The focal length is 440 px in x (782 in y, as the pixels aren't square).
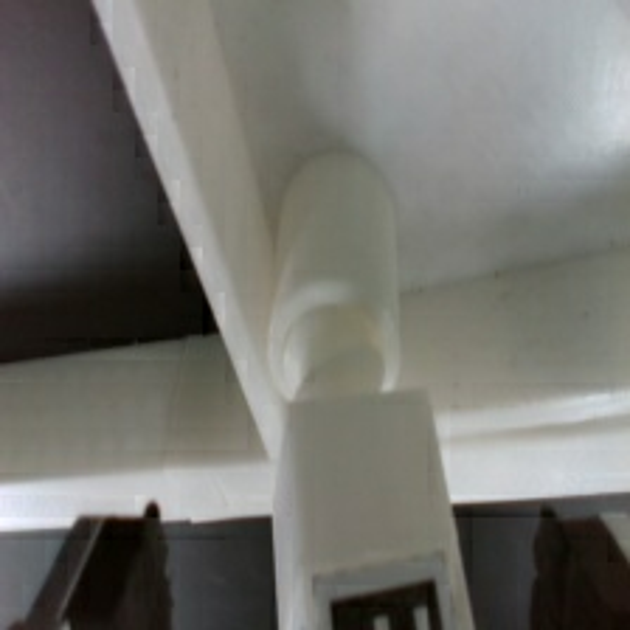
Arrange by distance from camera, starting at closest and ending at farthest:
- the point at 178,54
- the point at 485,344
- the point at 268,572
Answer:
1. the point at 178,54
2. the point at 485,344
3. the point at 268,572

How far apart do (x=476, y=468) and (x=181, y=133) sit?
9.7cm

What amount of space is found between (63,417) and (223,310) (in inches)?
3.46

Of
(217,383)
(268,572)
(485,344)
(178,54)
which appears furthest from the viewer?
(268,572)

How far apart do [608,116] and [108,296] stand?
0.15m

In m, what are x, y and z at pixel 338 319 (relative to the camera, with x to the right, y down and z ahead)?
(0.004, 0.001, 0.099)

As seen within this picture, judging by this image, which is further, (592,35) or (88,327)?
(88,327)

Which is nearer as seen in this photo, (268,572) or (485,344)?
(485,344)

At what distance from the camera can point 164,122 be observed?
0.256ft

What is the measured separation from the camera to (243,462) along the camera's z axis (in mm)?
136

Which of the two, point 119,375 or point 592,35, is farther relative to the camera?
point 119,375

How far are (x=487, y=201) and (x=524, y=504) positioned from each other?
11.5 centimetres

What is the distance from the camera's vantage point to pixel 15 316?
6.03 inches

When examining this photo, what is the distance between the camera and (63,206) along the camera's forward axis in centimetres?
12.9

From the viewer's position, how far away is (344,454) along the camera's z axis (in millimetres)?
73

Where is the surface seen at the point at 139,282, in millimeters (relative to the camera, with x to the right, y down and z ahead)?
(-58, -5, 142)

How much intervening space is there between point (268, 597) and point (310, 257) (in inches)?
7.87

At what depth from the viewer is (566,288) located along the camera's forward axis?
0.12 meters

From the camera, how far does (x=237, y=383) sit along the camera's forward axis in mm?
147

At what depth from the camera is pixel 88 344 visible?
15.8cm

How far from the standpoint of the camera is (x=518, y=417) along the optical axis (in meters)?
0.12

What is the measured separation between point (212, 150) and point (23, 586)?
27.5 centimetres

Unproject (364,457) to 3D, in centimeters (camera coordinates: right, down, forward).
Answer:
(0.7, 1.4, 7.3)
